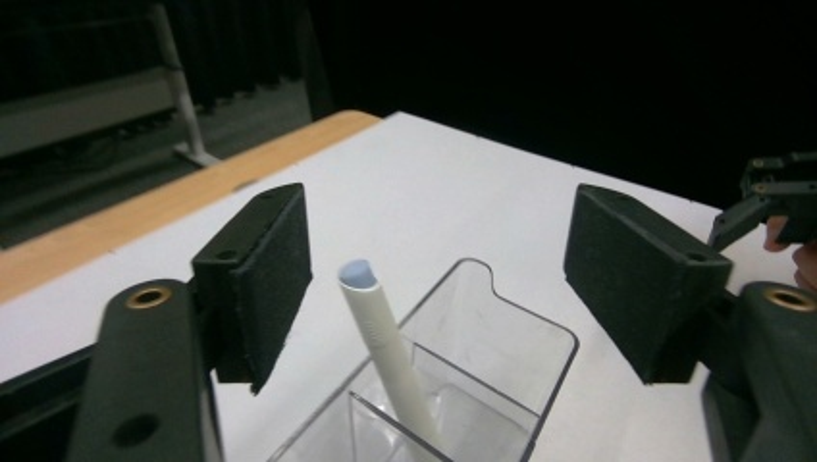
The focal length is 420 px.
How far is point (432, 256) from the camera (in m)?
0.357
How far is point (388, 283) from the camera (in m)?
0.329
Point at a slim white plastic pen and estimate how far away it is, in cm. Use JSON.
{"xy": [361, 287], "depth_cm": 13.5}
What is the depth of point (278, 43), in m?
2.545
